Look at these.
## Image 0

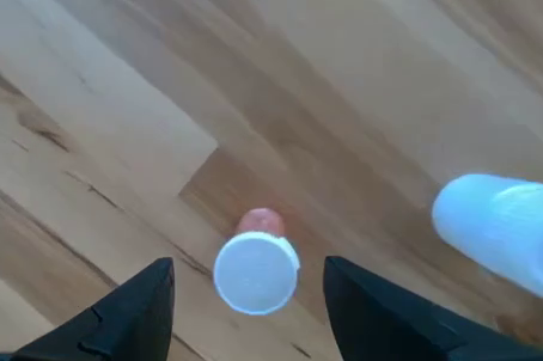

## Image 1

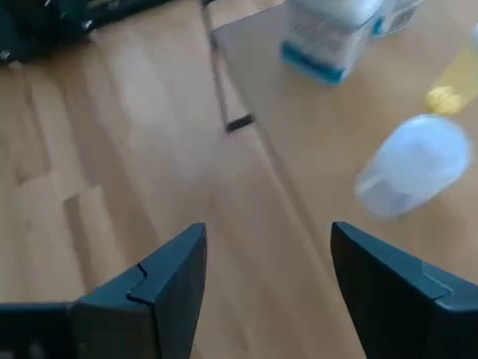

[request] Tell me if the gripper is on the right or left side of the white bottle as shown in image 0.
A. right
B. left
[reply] B
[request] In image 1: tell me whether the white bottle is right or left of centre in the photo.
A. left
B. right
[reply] B
